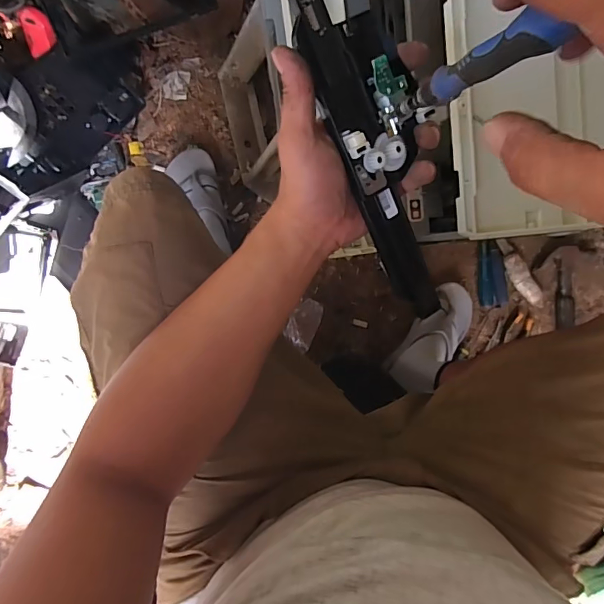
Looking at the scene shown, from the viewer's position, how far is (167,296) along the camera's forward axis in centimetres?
32.8

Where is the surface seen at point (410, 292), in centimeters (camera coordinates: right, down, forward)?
(8.0, -0.8, 32.5)

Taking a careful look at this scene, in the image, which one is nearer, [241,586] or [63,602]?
[63,602]

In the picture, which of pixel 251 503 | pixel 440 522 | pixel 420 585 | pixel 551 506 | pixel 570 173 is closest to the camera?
pixel 570 173

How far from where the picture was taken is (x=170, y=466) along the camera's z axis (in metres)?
0.286

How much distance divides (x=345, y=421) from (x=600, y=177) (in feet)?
1.041

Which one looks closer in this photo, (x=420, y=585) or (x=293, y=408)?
(x=420, y=585)

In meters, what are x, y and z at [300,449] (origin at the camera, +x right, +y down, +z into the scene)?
(-0.002, 0.129, 0.395)

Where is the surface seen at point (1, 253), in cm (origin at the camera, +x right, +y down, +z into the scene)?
(-45.4, -7.5, 65.3)

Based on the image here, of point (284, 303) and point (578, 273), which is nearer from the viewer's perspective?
point (284, 303)

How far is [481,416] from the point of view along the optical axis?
47.0 cm

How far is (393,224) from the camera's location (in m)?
0.308

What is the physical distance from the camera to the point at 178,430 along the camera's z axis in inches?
11.18

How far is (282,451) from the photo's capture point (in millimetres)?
389

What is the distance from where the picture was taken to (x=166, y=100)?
793 millimetres

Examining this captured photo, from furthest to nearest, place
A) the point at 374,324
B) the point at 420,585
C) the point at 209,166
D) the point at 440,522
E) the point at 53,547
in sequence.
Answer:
the point at 374,324 → the point at 209,166 → the point at 440,522 → the point at 420,585 → the point at 53,547

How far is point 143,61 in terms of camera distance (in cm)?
76.2

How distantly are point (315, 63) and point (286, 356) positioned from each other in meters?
0.246

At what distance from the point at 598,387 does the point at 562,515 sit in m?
0.125

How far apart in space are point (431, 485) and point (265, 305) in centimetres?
22.9

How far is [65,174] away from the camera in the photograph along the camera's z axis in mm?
716

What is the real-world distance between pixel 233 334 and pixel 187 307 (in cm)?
3.8

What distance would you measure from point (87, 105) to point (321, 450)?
26.35 inches
